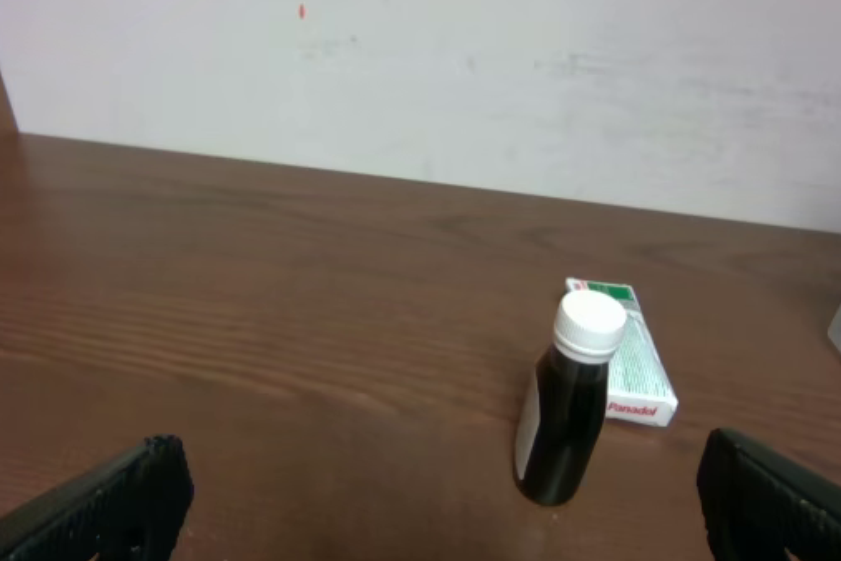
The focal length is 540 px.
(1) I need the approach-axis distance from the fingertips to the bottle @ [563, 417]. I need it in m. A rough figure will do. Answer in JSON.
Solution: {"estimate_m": 0.12}
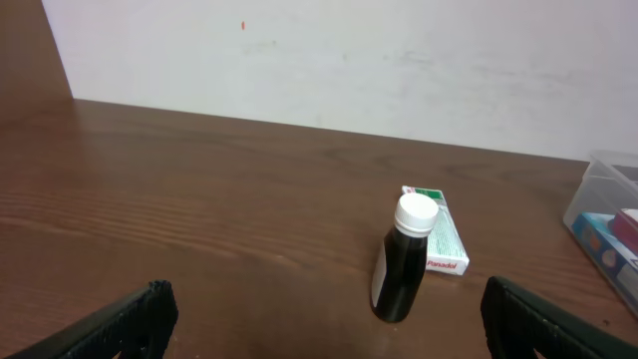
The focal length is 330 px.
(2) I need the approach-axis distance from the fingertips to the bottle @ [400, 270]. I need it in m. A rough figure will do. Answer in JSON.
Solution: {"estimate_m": 0.12}
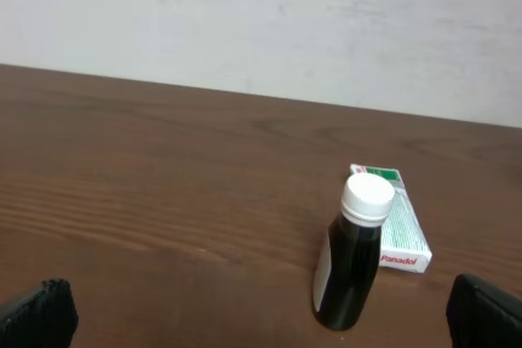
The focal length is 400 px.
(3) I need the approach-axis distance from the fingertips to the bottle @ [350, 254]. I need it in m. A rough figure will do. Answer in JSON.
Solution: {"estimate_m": 0.12}
